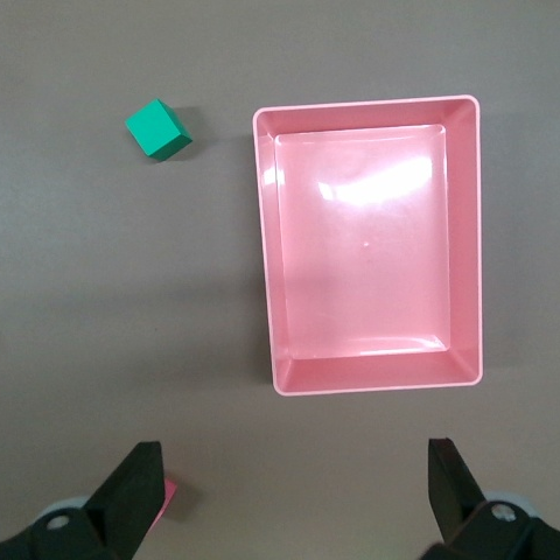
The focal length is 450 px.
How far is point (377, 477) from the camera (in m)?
0.641
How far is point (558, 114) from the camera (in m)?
0.563
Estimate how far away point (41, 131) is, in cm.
57.2
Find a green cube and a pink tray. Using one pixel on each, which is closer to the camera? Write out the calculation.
Green cube: at (155, 127), depth ≈ 52.5 cm
Pink tray: at (371, 195), depth ≈ 58.0 cm
Depths: 52.5 < 58.0
Answer: green cube
